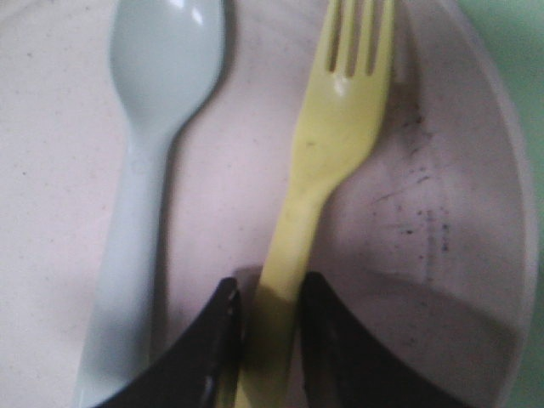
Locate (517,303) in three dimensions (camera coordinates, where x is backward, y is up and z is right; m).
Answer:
(-0.105, -0.027, 0.061)

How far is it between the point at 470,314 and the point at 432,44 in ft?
0.23

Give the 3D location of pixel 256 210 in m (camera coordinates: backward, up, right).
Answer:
(-0.127, -0.005, -0.004)

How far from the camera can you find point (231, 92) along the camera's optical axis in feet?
0.41

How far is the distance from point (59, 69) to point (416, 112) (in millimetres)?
106

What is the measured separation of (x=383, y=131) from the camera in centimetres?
12.4

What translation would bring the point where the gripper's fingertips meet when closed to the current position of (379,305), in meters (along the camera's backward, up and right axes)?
(-0.009, -0.001, 0.030)

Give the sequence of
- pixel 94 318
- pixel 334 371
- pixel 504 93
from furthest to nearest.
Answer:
pixel 94 318 > pixel 504 93 > pixel 334 371

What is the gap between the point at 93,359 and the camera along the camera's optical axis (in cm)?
12.3

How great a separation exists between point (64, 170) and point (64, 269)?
0.03 meters

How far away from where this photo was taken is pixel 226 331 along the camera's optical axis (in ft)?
0.28

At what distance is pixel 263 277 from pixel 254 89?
0.184 feet

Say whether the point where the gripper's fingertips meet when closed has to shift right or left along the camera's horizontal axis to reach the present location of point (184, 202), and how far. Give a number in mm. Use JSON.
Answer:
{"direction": "left", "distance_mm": 29}

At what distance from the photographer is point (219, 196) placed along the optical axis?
12.7 centimetres

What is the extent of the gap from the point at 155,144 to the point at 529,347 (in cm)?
13.0

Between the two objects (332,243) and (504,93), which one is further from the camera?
(332,243)

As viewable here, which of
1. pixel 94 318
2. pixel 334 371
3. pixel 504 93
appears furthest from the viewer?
pixel 94 318

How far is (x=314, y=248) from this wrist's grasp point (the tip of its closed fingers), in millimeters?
21

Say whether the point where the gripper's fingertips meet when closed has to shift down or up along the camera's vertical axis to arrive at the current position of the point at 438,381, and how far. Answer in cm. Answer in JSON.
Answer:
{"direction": "down", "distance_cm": 1.9}

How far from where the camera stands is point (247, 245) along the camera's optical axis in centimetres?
12.8

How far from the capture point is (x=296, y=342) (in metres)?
0.12

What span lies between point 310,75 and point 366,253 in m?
0.06

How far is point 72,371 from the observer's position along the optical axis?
13.0 cm

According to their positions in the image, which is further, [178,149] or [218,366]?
[178,149]

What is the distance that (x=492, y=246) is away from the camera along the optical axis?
4.31 inches

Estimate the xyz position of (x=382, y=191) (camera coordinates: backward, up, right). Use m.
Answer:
(-0.125, 0.001, 0.034)

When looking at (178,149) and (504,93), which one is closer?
(504,93)
